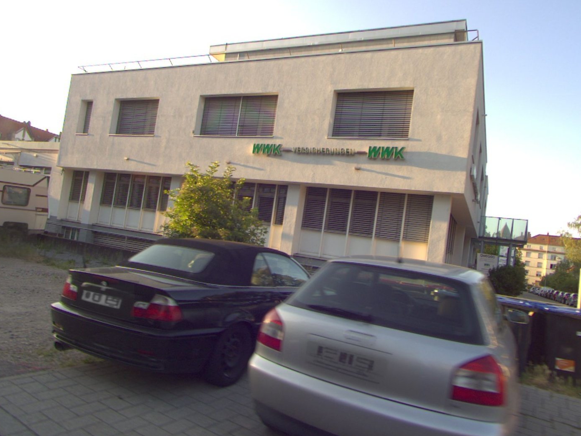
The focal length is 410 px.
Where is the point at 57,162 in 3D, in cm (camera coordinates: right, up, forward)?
(-1217, 276, 2201)

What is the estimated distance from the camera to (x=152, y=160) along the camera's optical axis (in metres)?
19.0

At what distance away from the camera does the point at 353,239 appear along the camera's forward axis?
15.3 m

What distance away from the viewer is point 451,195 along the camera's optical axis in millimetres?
13341

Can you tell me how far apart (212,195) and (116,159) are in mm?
12423

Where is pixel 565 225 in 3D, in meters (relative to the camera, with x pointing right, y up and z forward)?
(44.50, -1.20, 65.77)

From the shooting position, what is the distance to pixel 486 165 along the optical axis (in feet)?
80.9

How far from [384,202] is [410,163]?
5.69ft

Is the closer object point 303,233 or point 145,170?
point 303,233

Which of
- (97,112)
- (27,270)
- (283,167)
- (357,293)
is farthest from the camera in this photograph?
(97,112)

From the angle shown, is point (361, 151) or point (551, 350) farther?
point (361, 151)

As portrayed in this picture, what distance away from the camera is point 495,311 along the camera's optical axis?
106 inches

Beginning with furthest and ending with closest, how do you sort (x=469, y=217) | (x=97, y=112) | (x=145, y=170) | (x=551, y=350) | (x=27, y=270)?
(x=97, y=112)
(x=145, y=170)
(x=469, y=217)
(x=27, y=270)
(x=551, y=350)

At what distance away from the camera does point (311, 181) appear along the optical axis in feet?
50.1

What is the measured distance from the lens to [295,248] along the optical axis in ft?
52.5

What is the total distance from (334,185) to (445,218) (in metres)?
3.97

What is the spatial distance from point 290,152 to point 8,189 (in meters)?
10.0

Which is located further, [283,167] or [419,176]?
[283,167]

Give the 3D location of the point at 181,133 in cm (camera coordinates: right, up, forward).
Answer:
(-478, 357, 1843)

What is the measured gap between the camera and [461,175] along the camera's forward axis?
512 inches

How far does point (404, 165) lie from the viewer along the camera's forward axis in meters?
13.9

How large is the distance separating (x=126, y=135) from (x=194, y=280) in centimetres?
1857

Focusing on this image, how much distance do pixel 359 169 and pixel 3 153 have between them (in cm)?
2037
